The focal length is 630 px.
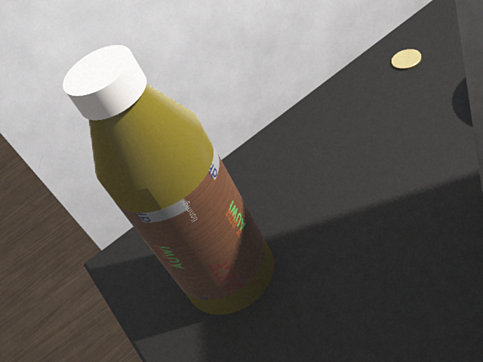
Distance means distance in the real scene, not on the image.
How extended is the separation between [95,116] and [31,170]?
2.012m

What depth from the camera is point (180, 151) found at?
0.259 metres

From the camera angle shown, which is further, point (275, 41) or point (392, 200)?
point (275, 41)

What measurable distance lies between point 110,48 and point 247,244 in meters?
0.114

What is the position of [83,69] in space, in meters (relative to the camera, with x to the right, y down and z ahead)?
(-0.063, -0.044, 0.251)

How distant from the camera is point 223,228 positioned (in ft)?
0.951

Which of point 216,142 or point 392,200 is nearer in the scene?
point 392,200

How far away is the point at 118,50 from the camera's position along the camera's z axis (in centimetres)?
25.1

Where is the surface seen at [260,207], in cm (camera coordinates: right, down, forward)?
(1.1, 1.6, 36.9)

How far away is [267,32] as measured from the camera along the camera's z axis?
775mm

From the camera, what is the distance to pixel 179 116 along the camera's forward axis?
0.264 m

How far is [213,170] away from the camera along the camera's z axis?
27.7 cm

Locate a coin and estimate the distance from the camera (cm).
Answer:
(406,59), 40.8 cm

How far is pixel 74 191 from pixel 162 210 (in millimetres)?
494

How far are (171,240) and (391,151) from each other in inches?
5.83

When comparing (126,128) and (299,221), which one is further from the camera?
(299,221)

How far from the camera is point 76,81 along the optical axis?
0.810 feet

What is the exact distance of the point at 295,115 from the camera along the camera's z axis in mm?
413
